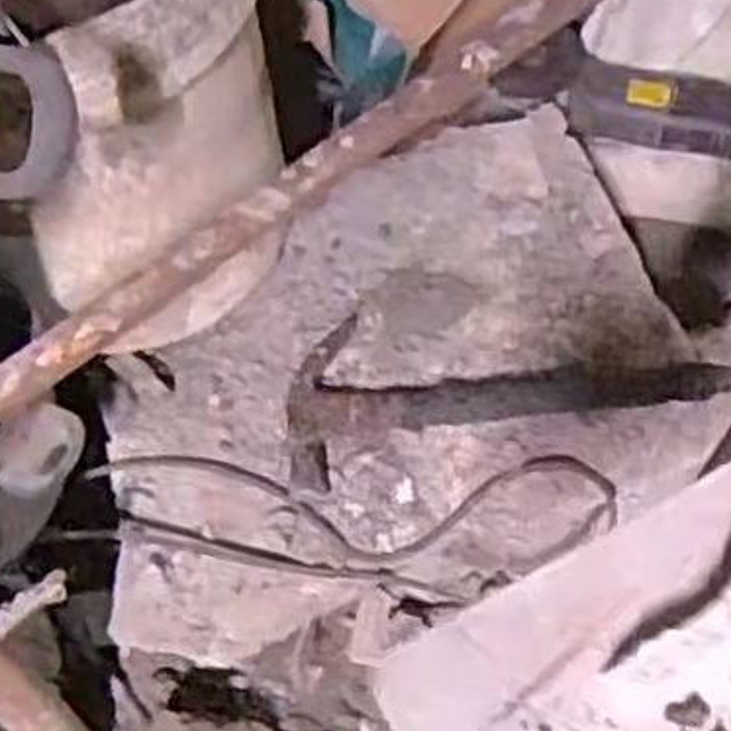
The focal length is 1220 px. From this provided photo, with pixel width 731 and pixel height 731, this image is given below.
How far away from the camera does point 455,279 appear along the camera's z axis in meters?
0.967

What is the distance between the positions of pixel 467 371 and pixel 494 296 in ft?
0.217

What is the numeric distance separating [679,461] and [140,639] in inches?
16.89

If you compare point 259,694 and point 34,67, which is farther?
point 259,694

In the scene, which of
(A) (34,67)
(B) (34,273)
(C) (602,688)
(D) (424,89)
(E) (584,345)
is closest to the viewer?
(C) (602,688)

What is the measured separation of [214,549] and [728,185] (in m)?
0.544

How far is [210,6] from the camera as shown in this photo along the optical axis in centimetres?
72.5

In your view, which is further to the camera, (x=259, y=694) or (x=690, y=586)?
(x=259, y=694)

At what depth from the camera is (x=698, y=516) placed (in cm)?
47.5

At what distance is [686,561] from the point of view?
1.529ft

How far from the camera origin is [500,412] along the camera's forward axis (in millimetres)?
920

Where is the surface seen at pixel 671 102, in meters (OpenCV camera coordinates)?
(0.269, -0.231, 1.056)

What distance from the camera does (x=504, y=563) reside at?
3.376ft

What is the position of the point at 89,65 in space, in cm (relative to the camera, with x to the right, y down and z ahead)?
(-15.7, -17.1, 68.7)

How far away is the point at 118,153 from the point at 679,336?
45.7cm

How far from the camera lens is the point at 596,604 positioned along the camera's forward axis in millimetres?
460

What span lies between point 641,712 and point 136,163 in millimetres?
476

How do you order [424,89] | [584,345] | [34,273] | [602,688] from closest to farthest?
[602,688] → [424,89] → [34,273] → [584,345]

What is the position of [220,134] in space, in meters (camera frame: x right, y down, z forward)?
(-0.097, -0.155, 0.808)

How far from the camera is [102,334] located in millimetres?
669

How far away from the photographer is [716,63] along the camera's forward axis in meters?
1.116

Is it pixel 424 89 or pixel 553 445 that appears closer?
pixel 424 89
